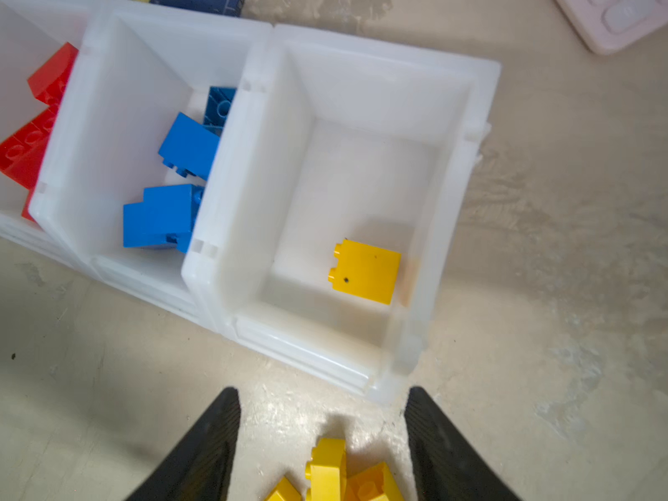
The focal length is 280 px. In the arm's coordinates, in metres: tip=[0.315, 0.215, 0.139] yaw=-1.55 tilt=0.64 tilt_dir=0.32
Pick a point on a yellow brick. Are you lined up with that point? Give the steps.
Yellow brick: at (362, 275)
Spot straight below the gripper: (348, 353)
Error right in the image ≈ 0.009 m
Error up in the image ≈ 0.045 m
Image right, in the arm's axes = (cos(yaw), sin(yaw)) = (cos(-1.55), sin(-1.55)) = (0.021, -1.000)
Image up, in the arm's axes = (-sin(yaw), cos(yaw)) = (1.000, 0.021)
Move = error right * image right + error up * image up = 0.009 * (0.021, -1.000) + 0.045 * (1.000, 0.021) = (0.045, -0.008) m
Target = tip + move = (0.315, 0.215) + (0.045, -0.008) = (0.360, 0.207) m
Length of the move = sqrt(0.045^2 + (-0.008)^2) = 0.046 m
Lined up (within 0.02 m)? 0.046 >= 0.02, so no
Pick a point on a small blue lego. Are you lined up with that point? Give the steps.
Small blue lego: at (190, 145)
Spot straight below the gripper: (348, 353)
Error right in the image ≈ -0.130 m
Error up in the image ≈ 0.147 m
Image right, in the arm's axes = (cos(yaw), sin(yaw)) = (cos(-1.55), sin(-1.55)) = (0.021, -1.000)
Image up, in the arm's axes = (-sin(yaw), cos(yaw)) = (1.000, 0.021)
Move = error right * image right + error up * image up = -0.130 * (0.021, -1.000) + 0.147 * (1.000, 0.021) = (0.144, 0.133) m
Target = tip + move = (0.315, 0.215) + (0.144, 0.133) = (0.459, 0.348) m
Length of the move = sqrt(0.144^2 + 0.133^2) = 0.196 m
Lined up (within 0.02 m)? 0.196 >= 0.02, so no
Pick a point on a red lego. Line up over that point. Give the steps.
Red lego: at (48, 80)
Spot straight below the gripper: (348, 353)
Error right in the image ≈ -0.241 m
Error up in the image ≈ 0.195 m
Image right, in the arm's axes = (cos(yaw), sin(yaw)) = (cos(-1.55), sin(-1.55)) = (0.021, -1.000)
Image up, in the arm's axes = (-sin(yaw), cos(yaw)) = (1.000, 0.021)
Move = error right * image right + error up * image up = -0.241 * (0.021, -1.000) + 0.195 * (1.000, 0.021) = (0.190, 0.245) m
Target = tip + move = (0.315, 0.215) + (0.190, 0.245) = (0.505, 0.460) m
Length of the move = sqrt(0.190^2 + 0.245^2) = 0.310 m
Lined up already (within 0.02 m)? 0.310 >= 0.02, so no
